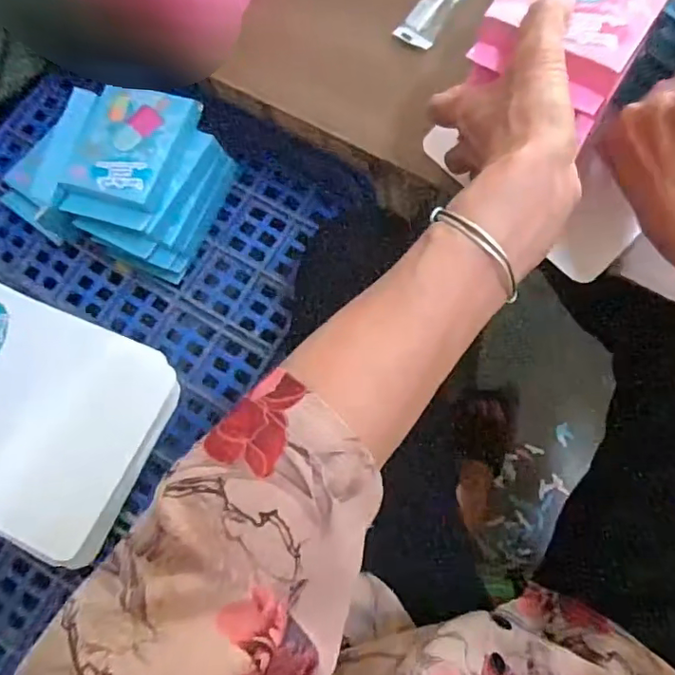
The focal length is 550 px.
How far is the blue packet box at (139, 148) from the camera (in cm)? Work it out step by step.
Edge pixels: (153, 91), (115, 204)
Real span ≈ 9.9 cm
Span in the image = sqrt((153 - 115)^2 + (204 - 91)^2) = 119 px
Distance = focal length * real span / span in the image = 550 * 9.9 / 119 = 45.8 cm
